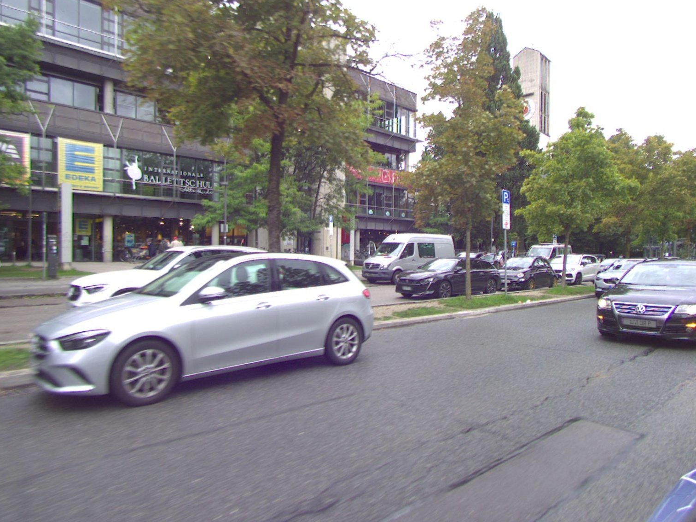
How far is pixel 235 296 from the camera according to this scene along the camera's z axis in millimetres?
5452

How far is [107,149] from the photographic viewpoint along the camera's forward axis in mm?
29358

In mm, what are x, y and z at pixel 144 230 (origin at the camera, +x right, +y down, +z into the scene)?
(-18608, -2706, 41008)

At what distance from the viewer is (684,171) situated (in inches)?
825

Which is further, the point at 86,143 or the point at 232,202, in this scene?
the point at 86,143

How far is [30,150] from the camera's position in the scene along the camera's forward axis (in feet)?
84.5

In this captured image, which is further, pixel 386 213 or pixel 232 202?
pixel 386 213

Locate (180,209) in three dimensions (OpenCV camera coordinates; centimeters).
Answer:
(-1211, -360, 3246)

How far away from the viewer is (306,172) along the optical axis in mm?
28932

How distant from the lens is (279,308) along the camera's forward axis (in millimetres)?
5696

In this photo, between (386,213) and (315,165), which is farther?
(386,213)

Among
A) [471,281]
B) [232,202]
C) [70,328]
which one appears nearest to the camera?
[70,328]

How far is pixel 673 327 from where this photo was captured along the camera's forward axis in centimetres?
771

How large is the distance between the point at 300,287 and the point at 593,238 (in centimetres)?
7373

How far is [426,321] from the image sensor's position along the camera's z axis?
1082cm

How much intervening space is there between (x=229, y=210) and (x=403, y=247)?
10222 millimetres

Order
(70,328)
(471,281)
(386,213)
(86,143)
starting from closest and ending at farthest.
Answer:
(70,328), (471,281), (86,143), (386,213)

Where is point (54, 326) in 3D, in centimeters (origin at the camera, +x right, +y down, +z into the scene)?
(-299, 64, 455)

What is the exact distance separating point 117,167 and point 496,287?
2526cm

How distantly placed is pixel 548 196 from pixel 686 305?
42.0ft

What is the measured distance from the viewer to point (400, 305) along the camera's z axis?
1245cm

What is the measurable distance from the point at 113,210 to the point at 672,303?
3013 centimetres

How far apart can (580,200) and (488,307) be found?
7.77 meters
